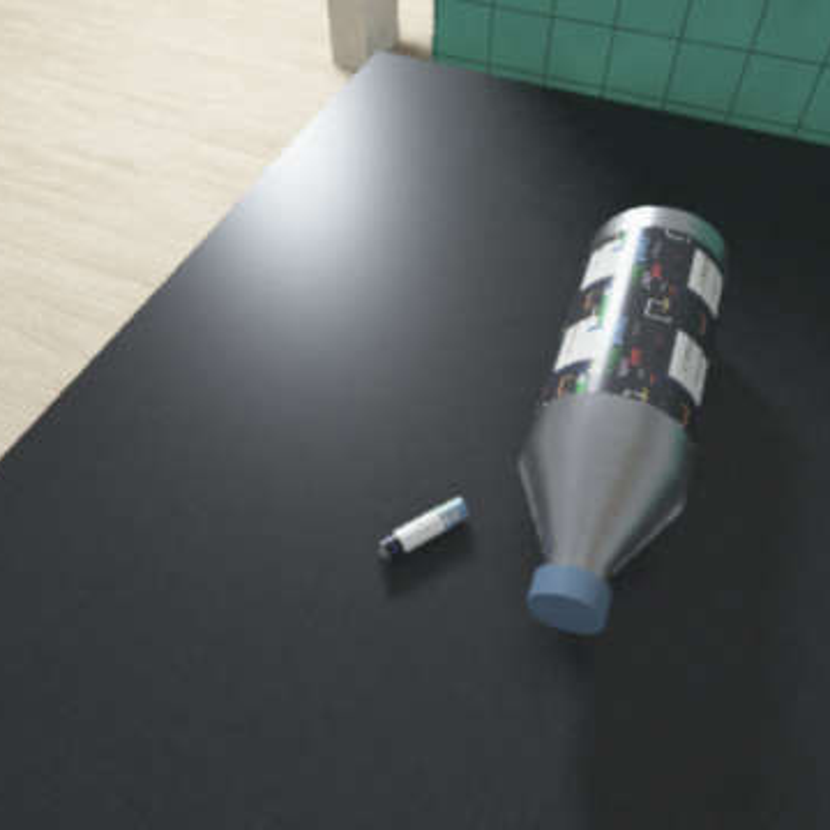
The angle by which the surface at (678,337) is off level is 28 deg.
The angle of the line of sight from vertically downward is 37 deg.
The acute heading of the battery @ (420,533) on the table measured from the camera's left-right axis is 33 deg.
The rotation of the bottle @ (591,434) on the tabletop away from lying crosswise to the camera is 71 deg.
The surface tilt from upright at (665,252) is 88 deg.
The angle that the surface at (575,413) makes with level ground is 30 deg.
